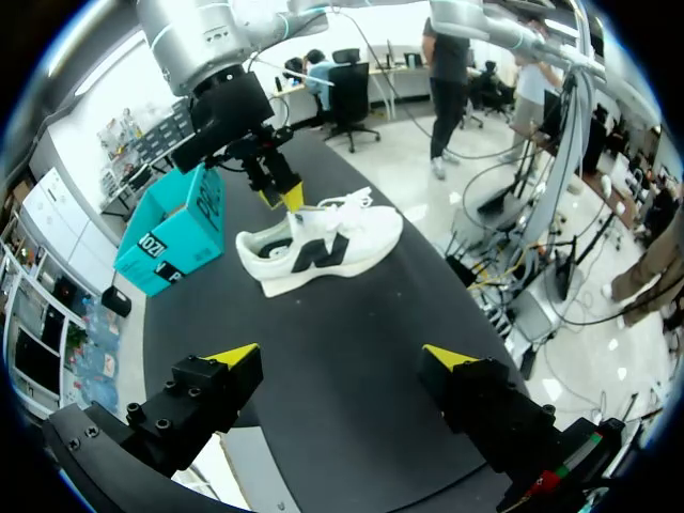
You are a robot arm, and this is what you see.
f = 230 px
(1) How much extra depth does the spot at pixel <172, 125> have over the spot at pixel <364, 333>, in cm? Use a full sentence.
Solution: The depth of the spot at pixel <172, 125> exceeds that of the spot at pixel <364, 333> by 137.2 cm.
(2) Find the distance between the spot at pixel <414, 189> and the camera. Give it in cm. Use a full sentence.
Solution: The z-distance from the camera to the spot at pixel <414, 189> is 167.0 cm.
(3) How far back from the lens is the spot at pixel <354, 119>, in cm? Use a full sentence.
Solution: The distance from the camera to the spot at pixel <354, 119> comes out to 197.8 cm.
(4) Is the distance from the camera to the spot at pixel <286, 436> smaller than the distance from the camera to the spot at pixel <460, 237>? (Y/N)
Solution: Y
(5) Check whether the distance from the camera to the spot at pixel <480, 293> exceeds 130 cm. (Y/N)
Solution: N
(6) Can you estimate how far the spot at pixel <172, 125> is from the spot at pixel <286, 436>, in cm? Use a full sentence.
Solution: The spot at pixel <286, 436> and the spot at pixel <172, 125> are 303.1 cm apart.
